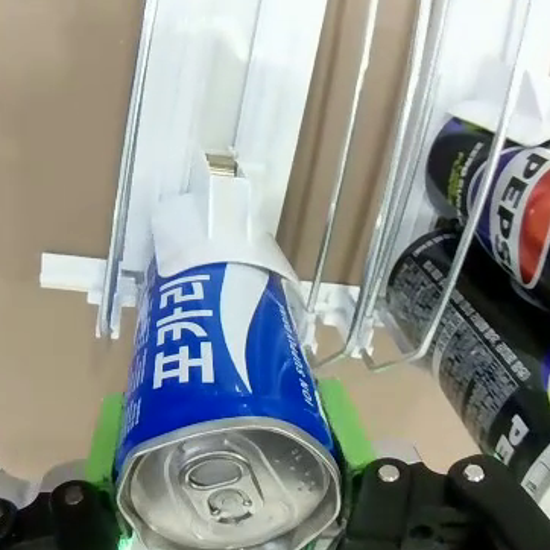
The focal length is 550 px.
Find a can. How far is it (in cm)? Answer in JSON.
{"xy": [225, 455], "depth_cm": 11.7}
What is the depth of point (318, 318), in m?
0.263
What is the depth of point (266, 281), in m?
0.156
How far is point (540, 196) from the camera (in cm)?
14.9
